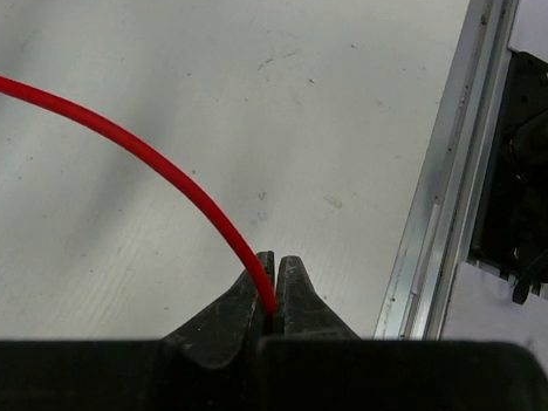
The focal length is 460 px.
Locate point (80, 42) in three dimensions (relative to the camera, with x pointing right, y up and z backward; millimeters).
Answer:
(-131, 110, -318)

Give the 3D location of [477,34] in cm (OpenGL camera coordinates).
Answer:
(18.4, 15.4, -40.7)

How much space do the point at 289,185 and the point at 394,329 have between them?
12.4cm

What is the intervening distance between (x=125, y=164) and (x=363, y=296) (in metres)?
0.182

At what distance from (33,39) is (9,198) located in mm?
110

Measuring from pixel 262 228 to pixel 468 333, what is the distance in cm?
16.6

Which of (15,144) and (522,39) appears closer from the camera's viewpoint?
(15,144)

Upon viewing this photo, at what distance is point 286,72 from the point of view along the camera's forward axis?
13.70 inches

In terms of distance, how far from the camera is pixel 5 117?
0.963ft

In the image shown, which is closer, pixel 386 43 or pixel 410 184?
pixel 410 184

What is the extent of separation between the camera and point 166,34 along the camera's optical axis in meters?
0.334

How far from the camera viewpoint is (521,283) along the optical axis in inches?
13.01

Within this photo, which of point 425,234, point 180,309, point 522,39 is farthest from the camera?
point 522,39

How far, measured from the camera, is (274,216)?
0.315m

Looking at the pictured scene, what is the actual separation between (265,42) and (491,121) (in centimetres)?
19.8

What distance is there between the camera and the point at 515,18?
0.416m

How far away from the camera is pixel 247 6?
1.168 feet

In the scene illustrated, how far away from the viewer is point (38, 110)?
0.982 feet

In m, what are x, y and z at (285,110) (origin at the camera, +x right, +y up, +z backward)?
(0.009, 0.069, -0.339)

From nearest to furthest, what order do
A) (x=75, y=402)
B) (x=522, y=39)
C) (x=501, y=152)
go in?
(x=75, y=402) < (x=501, y=152) < (x=522, y=39)

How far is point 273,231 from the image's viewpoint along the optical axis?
31.2cm

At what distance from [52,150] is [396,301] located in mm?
249

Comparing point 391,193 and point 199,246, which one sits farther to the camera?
point 391,193
